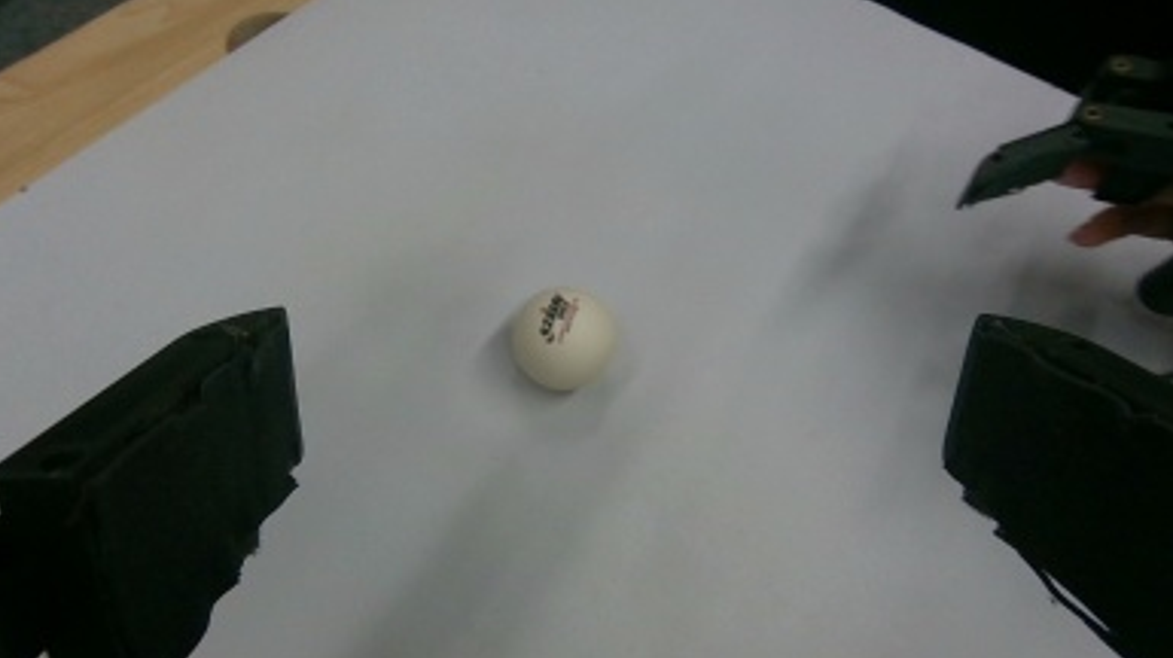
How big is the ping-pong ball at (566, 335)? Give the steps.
True size ≈ 3.8 cm
Endpoints: (527, 375), (598, 304)
Size in the image = √((598 − 527)² + (375 − 304)²) = 100 px
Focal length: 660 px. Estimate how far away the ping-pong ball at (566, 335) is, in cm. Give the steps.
Distance from the camera = focal length × true size / size in the image = 660 × 3.8 / 100 = 25.1 cm
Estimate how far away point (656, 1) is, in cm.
39.7
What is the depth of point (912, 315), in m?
0.304
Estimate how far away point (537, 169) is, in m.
0.324
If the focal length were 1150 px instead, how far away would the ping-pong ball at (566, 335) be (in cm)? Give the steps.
Distance from the camera = focal length × true size / size in the image = 1150 × 3.8 / 100 = 43.7 cm
